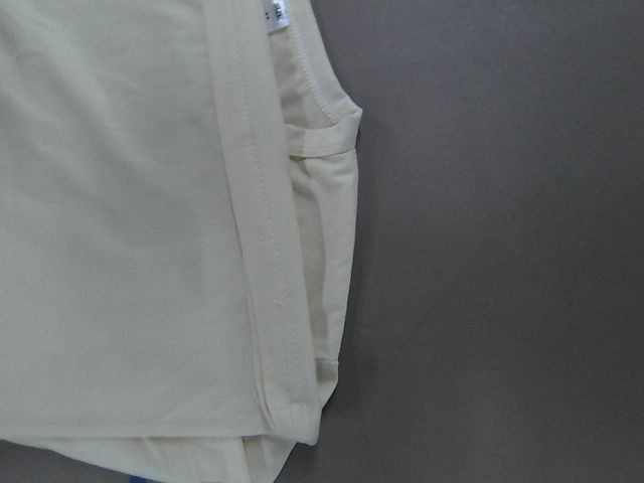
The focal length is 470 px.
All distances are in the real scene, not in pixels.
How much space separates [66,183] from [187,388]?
13.7cm

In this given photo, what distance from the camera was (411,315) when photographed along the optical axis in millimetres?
241

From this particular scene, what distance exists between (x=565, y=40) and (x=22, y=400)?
35.5 cm

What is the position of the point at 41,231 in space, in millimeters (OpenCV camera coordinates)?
(-162, -5, 267)

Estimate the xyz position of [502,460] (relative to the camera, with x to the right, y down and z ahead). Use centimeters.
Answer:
(8.8, 10.8, 22.8)

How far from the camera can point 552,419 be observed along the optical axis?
0.749 feet

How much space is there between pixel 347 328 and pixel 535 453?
0.359ft

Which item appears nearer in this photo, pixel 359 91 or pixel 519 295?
pixel 519 295

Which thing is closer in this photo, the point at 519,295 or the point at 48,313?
the point at 519,295

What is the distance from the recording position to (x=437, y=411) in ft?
0.766

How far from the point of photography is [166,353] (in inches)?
9.78

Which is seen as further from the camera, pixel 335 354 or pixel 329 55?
pixel 329 55

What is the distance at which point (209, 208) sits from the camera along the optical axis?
0.258 metres

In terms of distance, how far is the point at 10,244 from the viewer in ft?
0.876

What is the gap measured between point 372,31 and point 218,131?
10.3 cm

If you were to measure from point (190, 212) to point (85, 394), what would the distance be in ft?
0.372

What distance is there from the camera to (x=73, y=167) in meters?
0.269

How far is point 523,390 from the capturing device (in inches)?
9.10

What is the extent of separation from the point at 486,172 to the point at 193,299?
171mm

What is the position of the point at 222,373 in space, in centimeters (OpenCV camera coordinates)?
(-5.2, 7.0, 24.2)

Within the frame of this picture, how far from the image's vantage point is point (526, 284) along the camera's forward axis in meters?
0.238
